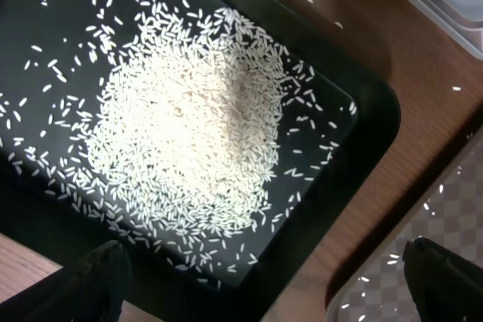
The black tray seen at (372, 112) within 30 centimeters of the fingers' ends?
Yes.
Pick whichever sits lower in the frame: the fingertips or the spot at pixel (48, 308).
The spot at pixel (48, 308).
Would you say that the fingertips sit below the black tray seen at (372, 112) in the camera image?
Yes.
